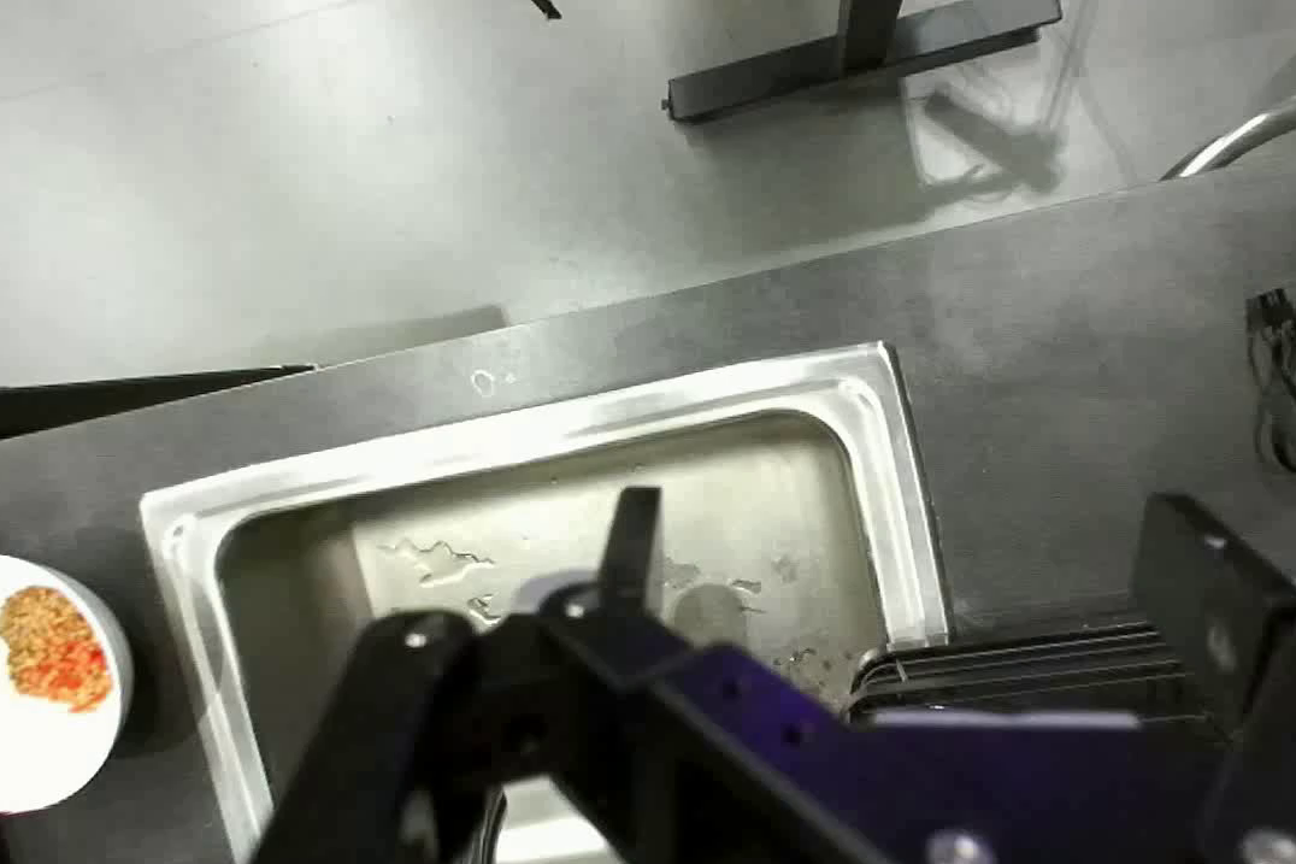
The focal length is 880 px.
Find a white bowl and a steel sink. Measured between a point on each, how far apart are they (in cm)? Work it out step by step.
White bowl: at (9, 722), depth ≈ 66.5 cm
Steel sink: at (513, 446), depth ≈ 60.9 cm
Difference in the image plane ≈ 44.5 cm
Depth difference = 66.5 − 60.9 = 5.6 cm
Straight-line distance = √(difference in the image plane² + depth difference²) = √(44.5² + 5.6²) = 44.9 cm
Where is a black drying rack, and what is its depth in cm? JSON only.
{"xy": [1030, 664], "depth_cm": 55.9}
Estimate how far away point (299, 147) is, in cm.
151.6
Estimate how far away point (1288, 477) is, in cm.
57.3
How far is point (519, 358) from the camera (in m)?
0.60
